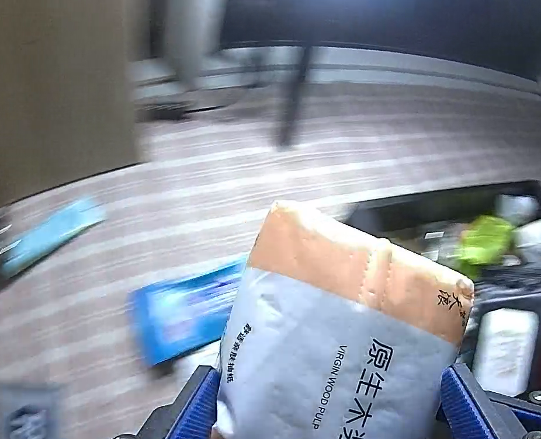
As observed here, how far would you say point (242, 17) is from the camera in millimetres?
424

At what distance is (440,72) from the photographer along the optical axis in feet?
1.849

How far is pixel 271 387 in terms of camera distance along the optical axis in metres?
0.093

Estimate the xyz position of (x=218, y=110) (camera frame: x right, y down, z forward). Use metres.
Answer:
(-0.062, -0.126, 0.399)

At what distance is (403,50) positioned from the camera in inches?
21.11

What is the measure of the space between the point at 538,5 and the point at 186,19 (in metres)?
0.682

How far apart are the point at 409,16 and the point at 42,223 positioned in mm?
565

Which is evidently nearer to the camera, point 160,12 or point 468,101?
point 160,12

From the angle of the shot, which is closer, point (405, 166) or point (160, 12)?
point (160, 12)

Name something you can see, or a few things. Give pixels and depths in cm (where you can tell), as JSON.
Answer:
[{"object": "black container", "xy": [457, 193], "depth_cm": 33.9}, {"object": "tissue pack", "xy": [340, 345]}]

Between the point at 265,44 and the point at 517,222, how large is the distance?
41.2cm

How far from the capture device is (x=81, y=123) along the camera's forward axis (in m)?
0.283

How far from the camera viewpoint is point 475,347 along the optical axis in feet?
0.819

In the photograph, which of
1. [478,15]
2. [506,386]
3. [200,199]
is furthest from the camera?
[478,15]

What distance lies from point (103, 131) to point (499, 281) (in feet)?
1.275

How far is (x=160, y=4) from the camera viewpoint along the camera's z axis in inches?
12.65

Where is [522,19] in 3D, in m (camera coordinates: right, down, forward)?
(0.480, -0.444, 0.522)

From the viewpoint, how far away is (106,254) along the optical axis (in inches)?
11.03
